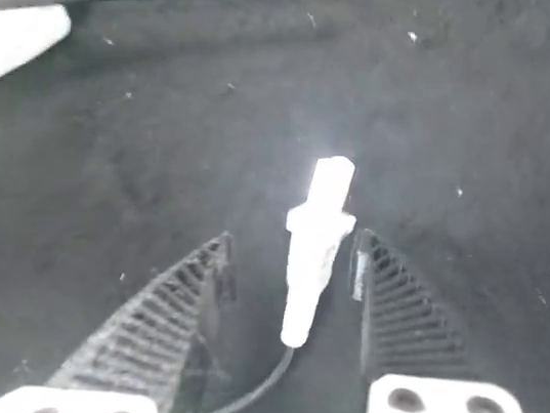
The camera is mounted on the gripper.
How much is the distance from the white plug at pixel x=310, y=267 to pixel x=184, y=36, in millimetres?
79 mm
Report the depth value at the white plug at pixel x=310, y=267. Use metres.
0.135 m, roughly.
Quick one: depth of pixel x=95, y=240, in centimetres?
14.8 cm from the camera.
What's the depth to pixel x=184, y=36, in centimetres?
Around 14.0 cm.
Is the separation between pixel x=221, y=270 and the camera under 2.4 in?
No.
